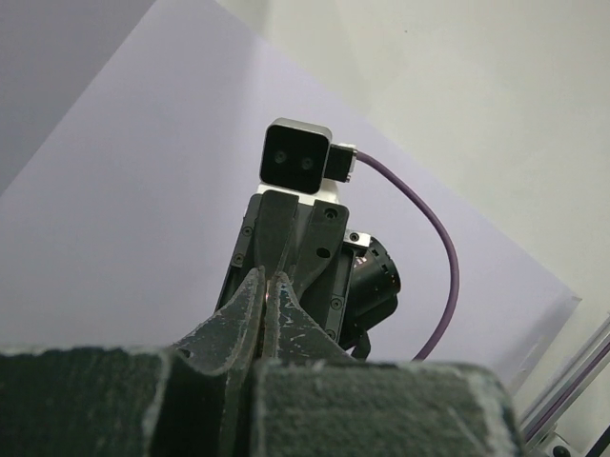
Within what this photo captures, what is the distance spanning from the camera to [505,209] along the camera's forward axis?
32.68 inches

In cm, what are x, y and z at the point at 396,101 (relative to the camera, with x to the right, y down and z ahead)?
(18.8, -26.1, 85.2)

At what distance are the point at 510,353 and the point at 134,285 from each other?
0.73m

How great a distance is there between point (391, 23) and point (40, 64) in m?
0.68

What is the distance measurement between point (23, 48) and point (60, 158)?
8.91 inches

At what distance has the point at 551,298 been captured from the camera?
80.1 cm

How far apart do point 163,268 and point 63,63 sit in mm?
421

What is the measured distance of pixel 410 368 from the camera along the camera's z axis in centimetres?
3.4

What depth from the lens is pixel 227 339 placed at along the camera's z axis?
0.276 ft

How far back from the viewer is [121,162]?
80.8cm

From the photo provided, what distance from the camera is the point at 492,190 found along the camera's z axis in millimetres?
834

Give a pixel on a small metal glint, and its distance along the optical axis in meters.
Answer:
(267,293), 0.119 meters

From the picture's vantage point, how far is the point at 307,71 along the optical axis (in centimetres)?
85.9

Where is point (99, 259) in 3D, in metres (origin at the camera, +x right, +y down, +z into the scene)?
(-0.407, 0.061, 0.793)

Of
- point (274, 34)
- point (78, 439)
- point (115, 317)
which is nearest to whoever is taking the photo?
point (78, 439)

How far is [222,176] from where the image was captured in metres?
0.80

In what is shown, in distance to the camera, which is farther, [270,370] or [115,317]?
[115,317]

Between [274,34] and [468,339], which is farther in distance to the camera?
[274,34]
